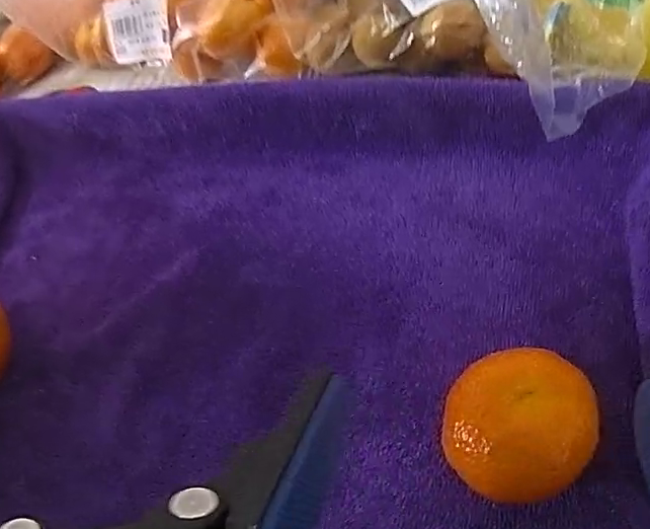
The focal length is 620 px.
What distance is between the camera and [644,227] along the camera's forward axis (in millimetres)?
179

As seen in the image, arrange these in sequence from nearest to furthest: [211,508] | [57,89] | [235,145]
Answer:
[211,508]
[235,145]
[57,89]

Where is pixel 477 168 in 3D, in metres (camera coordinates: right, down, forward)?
(0.057, -0.036, 0.230)

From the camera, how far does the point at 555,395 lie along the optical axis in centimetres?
14.2

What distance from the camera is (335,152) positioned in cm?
24.8

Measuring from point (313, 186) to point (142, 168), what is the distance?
0.277 ft

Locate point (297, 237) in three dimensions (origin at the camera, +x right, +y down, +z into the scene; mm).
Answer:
(-10, -10, 232)

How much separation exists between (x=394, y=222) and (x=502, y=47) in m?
0.073

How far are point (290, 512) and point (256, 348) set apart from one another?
12.5 centimetres

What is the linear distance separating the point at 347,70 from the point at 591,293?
0.152 meters

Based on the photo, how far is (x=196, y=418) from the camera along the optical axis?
0.196 m

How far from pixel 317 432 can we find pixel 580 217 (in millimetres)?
149

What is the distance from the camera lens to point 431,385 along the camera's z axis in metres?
0.184

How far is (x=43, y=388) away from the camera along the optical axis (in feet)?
0.707

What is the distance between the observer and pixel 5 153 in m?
0.283

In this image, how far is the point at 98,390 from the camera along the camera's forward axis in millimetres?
210

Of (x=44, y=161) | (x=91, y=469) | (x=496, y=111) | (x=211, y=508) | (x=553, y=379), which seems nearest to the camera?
(x=211, y=508)

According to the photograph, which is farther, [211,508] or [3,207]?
[3,207]

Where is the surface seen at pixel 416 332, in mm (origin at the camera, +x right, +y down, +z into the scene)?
(29, 22, 196)

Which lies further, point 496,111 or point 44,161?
point 44,161

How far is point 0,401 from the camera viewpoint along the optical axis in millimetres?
216

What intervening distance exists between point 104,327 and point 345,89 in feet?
0.418

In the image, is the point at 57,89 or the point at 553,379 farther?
the point at 57,89
